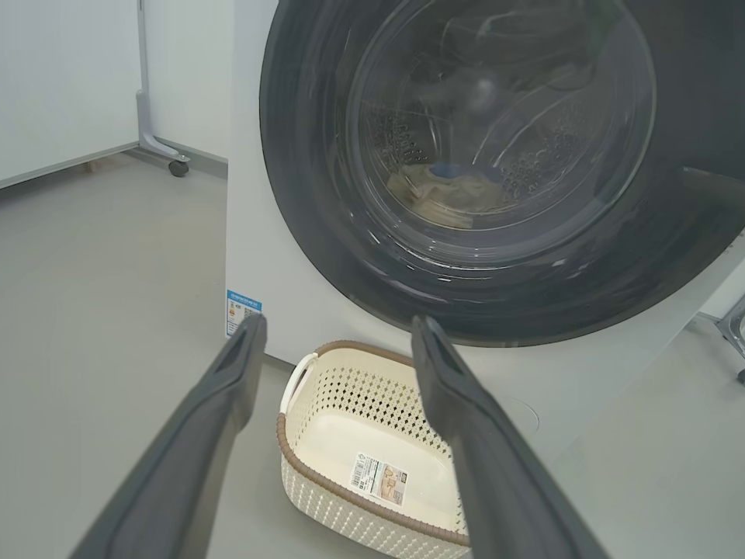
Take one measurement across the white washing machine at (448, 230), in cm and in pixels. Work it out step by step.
Actual size ≈ 57.5 cm
Edges: (227, 230), (742, 230)
Size in pixels = 742 - 227 = 515 px
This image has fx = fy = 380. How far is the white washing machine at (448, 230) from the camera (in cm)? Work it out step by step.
Depth = focal length · actual size / size in pixels = 380 · 57.5 / 515 = 42.4 cm
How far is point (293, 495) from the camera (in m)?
0.461
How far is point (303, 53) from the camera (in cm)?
38.0
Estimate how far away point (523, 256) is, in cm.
45.2
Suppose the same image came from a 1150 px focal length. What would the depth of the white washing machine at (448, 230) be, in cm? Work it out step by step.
Depth = focal length · actual size / size in pixels = 1150 · 57.5 / 515 = 128.4 cm
